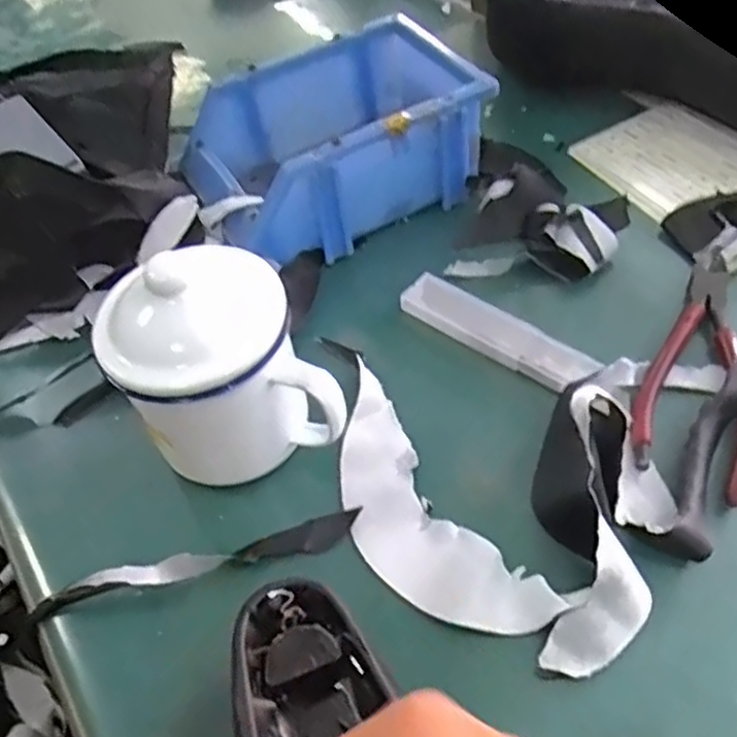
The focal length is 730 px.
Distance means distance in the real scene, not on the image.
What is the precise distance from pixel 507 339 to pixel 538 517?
4.08 inches

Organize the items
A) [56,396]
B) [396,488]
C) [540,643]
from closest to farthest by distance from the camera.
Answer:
[540,643] → [396,488] → [56,396]

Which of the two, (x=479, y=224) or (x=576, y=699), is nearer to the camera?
(x=576, y=699)

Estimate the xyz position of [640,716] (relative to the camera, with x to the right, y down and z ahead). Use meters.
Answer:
(0.104, 0.133, 0.277)

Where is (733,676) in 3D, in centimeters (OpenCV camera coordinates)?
(14.2, 12.0, 28.3)

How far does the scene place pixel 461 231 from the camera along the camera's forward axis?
0.472 meters

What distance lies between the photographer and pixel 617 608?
29.0 centimetres

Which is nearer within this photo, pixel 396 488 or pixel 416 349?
pixel 396 488

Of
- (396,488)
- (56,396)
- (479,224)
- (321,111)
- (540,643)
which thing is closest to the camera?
(540,643)

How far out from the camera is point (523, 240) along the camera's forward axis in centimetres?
45.3

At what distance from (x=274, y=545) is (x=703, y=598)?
7.35 inches

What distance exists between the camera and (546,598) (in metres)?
0.306

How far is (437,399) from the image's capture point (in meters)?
0.393

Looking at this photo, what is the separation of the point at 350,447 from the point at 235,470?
0.058 metres

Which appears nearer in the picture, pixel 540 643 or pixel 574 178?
pixel 540 643

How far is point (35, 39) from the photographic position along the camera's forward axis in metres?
0.748

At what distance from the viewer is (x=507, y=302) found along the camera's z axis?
445mm

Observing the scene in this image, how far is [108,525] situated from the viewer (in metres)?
0.425

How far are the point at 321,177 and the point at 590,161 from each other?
20.3 cm

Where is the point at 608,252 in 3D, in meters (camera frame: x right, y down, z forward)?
(0.142, -0.069, 0.433)

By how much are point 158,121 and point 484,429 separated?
0.994 feet

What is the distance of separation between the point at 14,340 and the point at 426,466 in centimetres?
26.2

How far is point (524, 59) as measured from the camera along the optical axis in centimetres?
56.7
